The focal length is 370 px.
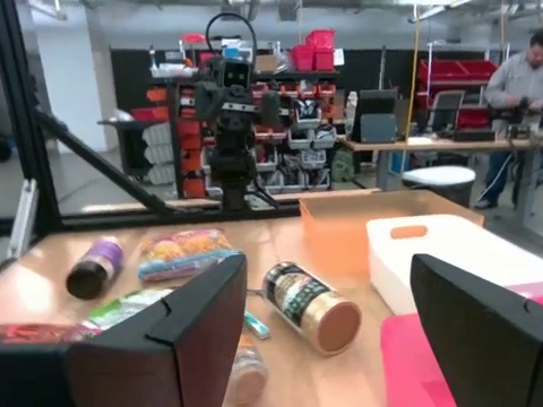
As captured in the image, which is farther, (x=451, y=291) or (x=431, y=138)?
(x=431, y=138)

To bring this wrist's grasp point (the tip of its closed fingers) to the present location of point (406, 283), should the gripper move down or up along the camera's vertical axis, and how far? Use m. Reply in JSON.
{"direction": "down", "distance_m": 0.063}

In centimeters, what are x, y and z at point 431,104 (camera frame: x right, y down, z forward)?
(167.7, -103.6, 372.9)

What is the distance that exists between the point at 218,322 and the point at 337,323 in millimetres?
293

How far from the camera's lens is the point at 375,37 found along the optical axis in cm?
478.9

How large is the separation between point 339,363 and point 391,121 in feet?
7.21

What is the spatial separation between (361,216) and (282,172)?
1.78 m

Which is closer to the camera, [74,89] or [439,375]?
[439,375]

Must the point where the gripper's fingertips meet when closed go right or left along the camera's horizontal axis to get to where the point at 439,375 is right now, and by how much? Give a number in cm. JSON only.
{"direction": "right", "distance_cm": 13.0}

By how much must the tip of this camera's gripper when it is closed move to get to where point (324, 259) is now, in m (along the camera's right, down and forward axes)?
(0.058, 0.060, 0.407)

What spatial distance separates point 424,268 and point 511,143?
2674 mm

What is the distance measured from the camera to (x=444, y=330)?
85 millimetres

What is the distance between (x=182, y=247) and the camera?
1.740ft

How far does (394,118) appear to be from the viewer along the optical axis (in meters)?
2.30

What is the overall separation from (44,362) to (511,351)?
7.0cm

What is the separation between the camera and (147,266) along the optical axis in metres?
0.51

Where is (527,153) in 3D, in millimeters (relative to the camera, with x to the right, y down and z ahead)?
(1902, -374, 2590)

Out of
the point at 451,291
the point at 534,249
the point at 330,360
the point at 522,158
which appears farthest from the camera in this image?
the point at 522,158

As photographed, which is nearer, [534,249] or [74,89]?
[534,249]

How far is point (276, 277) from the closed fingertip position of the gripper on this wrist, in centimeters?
31.0

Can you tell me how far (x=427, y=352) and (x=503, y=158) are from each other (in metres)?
3.07

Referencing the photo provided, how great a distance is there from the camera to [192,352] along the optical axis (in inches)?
2.60

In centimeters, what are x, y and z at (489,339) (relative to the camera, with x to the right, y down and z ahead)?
(4.2, 2.6, 6.8)

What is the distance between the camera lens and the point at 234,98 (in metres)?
0.59

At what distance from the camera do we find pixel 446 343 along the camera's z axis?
3.29 inches

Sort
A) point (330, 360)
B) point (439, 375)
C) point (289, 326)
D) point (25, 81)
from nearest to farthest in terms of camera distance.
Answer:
point (439, 375) < point (330, 360) < point (289, 326) < point (25, 81)

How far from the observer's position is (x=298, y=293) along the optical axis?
37.5 centimetres
